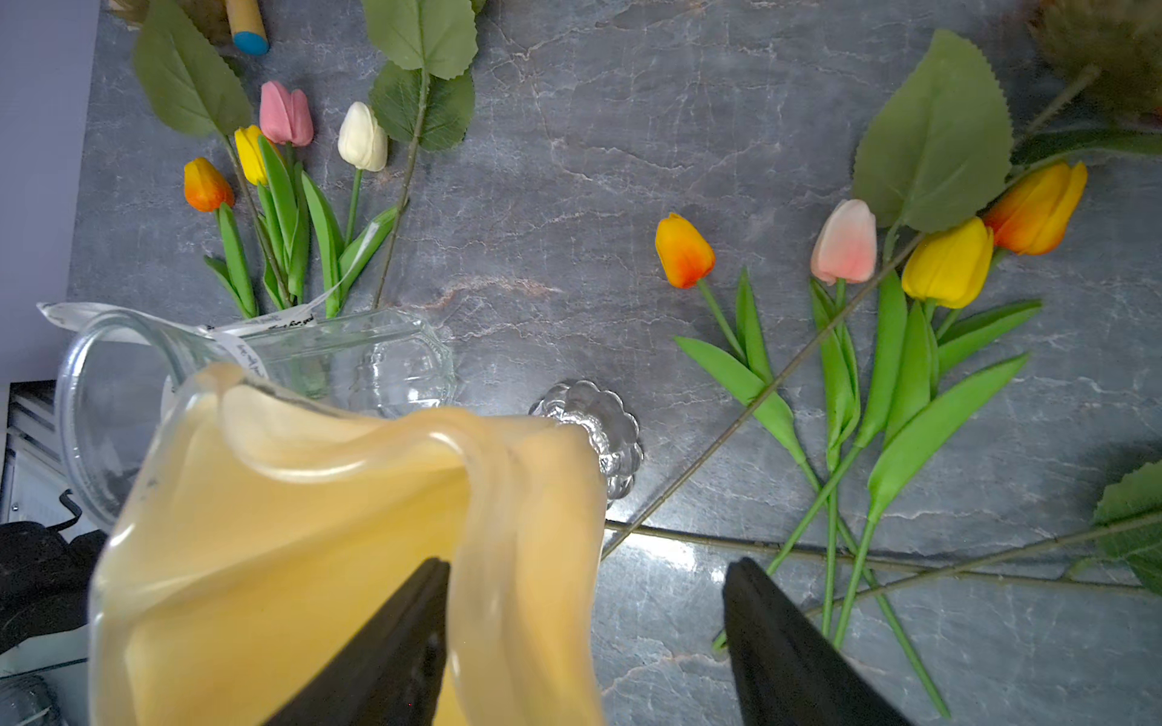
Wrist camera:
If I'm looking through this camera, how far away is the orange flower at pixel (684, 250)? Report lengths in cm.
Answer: 25.4
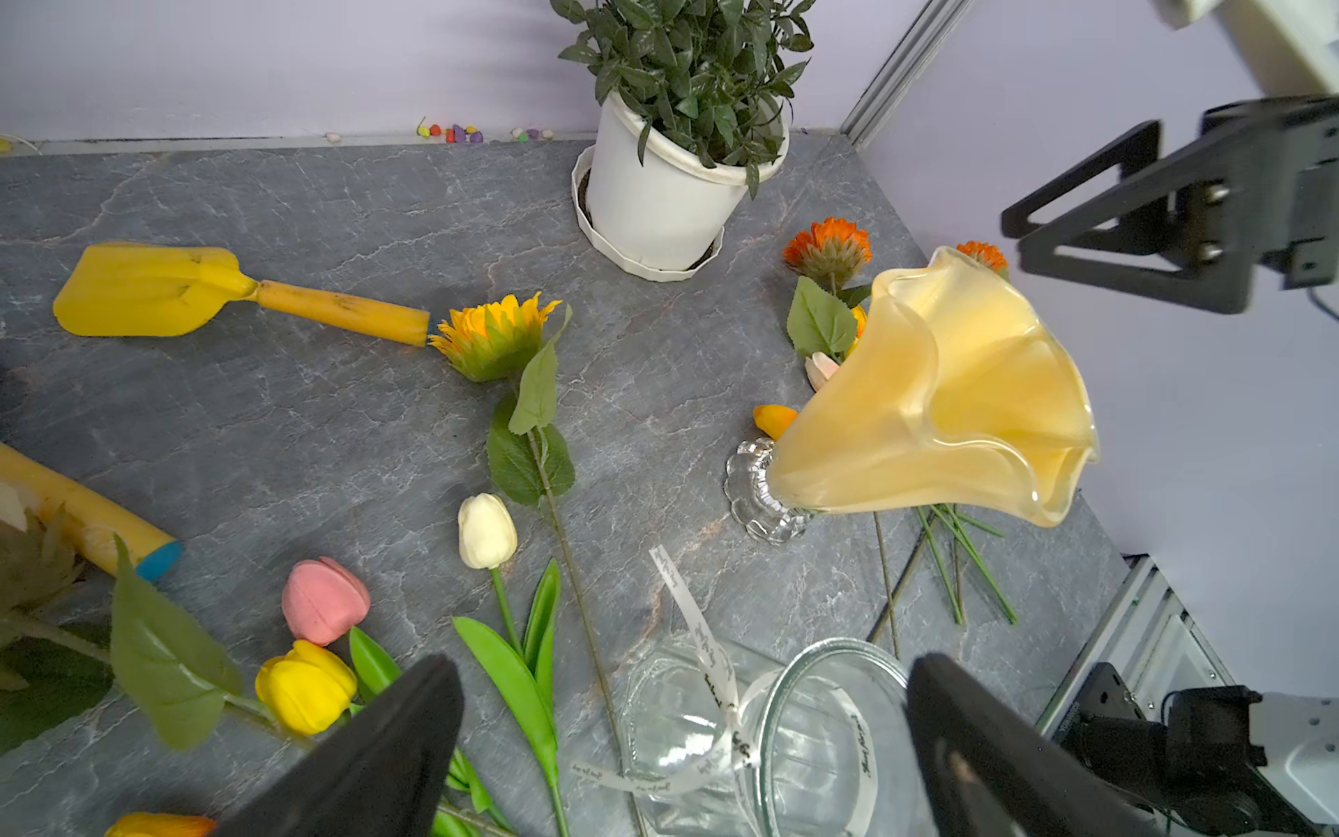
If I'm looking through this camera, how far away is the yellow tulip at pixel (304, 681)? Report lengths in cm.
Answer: 23.9
